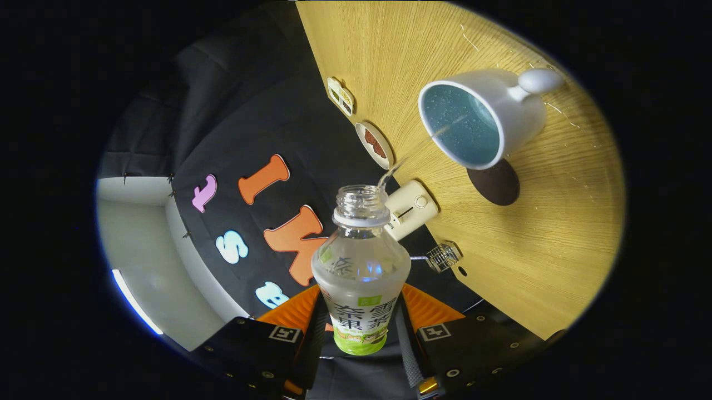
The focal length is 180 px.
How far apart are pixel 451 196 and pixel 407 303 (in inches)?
12.86

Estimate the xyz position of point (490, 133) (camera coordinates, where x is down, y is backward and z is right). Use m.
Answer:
(-0.079, -0.125, 0.120)

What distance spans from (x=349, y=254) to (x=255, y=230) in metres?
0.892

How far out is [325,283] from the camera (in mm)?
92

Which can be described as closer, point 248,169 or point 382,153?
point 382,153

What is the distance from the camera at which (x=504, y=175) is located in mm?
188

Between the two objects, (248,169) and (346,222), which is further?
(248,169)

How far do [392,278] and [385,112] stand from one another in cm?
39.6

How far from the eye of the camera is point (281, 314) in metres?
0.088

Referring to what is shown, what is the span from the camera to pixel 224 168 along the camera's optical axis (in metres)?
0.810

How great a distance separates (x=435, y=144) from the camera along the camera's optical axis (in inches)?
11.59

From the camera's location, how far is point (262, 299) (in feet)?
2.738

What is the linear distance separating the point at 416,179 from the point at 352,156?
15.00 inches

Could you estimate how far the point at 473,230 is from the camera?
0.359 m

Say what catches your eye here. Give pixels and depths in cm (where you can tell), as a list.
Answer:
- white cup (485, 114): 12.3 cm
- round dish (374, 144)
- uncapped clear plastic bottle (360, 267)
- divided plate (340, 95): 46.8 cm
- dark round coaster (497, 182): 20.8 cm
- little wire basket (443, 256)

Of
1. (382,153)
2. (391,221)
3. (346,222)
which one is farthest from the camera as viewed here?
(382,153)

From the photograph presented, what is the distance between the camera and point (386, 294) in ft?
0.304

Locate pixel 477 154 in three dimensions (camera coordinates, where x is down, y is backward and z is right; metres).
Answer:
(-0.048, -0.118, 0.092)
